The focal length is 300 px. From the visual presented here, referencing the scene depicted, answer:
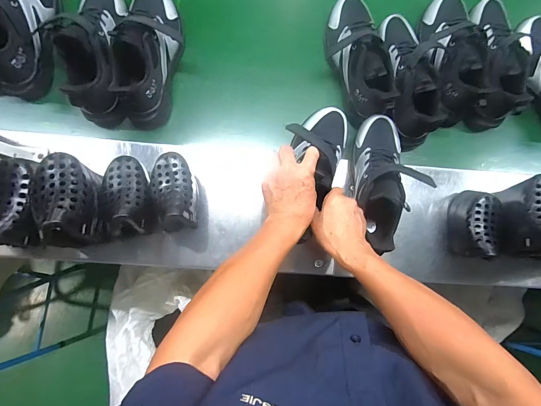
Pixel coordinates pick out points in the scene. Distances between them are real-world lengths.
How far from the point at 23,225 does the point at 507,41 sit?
0.955 meters

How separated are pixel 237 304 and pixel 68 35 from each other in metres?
0.514

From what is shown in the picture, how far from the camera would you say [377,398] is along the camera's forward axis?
244 mm

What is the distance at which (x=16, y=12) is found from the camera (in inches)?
22.97

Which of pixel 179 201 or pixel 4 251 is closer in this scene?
pixel 179 201

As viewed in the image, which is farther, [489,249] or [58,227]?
[489,249]

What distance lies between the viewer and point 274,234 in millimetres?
397

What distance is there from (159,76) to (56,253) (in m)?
0.393

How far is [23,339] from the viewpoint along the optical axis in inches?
52.39

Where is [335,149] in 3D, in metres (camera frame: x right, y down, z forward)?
(0.119, -0.095, 0.542)

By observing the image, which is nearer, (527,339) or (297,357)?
(297,357)

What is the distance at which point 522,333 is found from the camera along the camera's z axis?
3.867ft

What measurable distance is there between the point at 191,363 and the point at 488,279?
593 mm

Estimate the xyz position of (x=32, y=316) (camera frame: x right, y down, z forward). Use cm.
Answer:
(-101.2, 48.8, 132.5)

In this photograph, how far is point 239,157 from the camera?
648mm

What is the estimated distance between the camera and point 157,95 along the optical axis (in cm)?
59.9

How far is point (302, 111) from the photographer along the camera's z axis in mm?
647

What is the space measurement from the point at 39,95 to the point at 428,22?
32.37 inches

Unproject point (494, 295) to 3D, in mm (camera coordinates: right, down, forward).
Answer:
(714, 293, 908)

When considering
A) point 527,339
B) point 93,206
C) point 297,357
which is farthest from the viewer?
point 527,339

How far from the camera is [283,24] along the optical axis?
0.664 metres

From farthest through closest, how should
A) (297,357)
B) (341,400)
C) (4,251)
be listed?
(4,251)
(297,357)
(341,400)

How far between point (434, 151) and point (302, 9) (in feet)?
1.420
